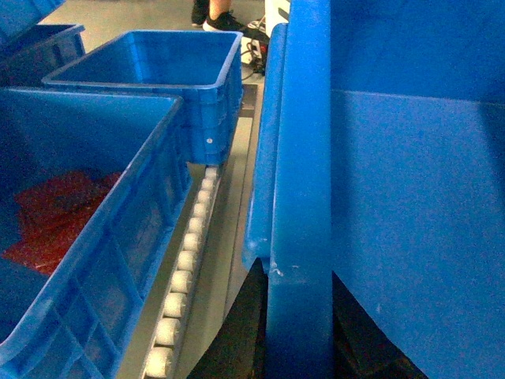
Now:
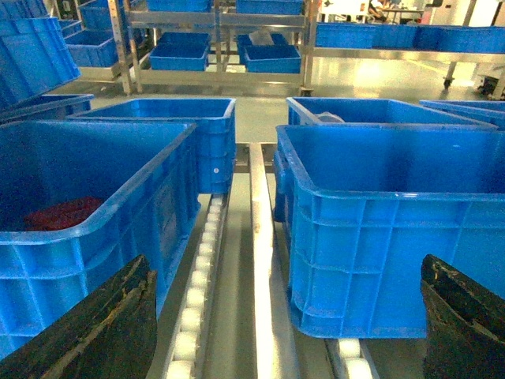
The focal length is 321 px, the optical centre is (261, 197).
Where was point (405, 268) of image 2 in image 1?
hidden
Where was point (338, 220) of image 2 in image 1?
hidden
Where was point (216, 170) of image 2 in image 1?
[210, 141]
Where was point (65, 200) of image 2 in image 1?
[58, 169]
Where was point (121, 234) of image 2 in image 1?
[66, 313]
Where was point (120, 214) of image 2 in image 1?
[64, 292]
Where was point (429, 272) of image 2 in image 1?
on the gripper
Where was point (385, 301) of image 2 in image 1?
hidden
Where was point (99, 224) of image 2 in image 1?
[24, 342]
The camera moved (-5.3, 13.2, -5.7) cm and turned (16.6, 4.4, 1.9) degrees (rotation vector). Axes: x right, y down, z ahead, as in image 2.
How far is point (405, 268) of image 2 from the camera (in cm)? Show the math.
In image 1: hidden, so can't triangulate
Depth by eye ≈ 29.9 cm
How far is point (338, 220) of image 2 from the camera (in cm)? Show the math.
In image 1: hidden, so can't triangulate
Depth by eye ≈ 27.8 cm
